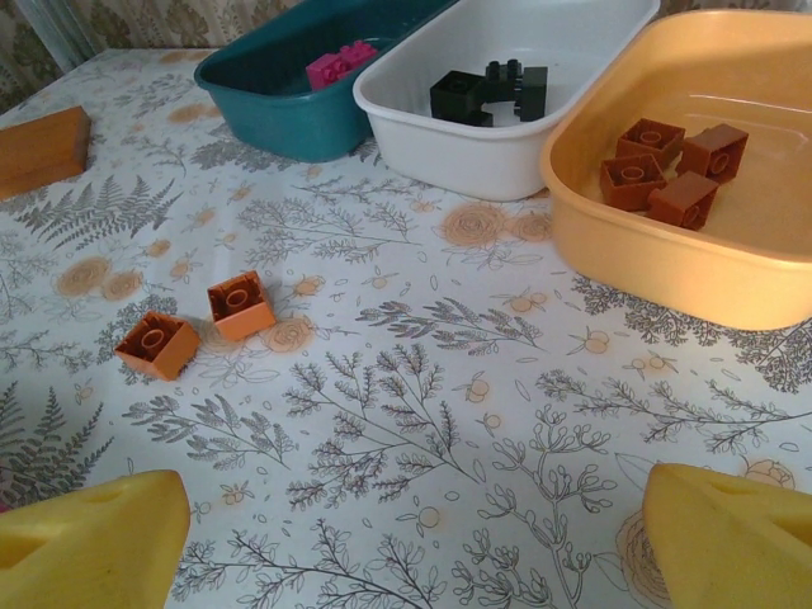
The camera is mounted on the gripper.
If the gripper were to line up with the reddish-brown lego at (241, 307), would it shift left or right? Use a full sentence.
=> Measured against the claw, the reddish-brown lego at (241, 307) lies left.
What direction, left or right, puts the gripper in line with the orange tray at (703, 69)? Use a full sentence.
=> For alignment with the orange tray at (703, 69), the direction of travel is right.
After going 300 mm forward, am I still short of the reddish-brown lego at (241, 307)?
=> No.
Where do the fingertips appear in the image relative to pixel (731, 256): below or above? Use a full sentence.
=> The fingertips appear below pixel (731, 256) in the image.
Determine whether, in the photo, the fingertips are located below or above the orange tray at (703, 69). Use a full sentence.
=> The fingertips appear below the orange tray at (703, 69) in the photo.
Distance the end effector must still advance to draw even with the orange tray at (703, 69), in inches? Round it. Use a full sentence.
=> Along the tool axis, the orange tray at (703, 69) sits beyond the tool tip by 13 in.
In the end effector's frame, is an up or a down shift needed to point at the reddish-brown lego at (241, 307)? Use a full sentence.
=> In gripper coordinates, pointing straight at the reddish-brown lego at (241, 307) requires the gripper to move down.
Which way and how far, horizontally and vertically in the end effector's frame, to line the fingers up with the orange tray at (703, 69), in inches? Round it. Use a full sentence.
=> To center the orange tray at (703, 69) on the tool axis, the gripper moves 9 in to the right and 3 in up.
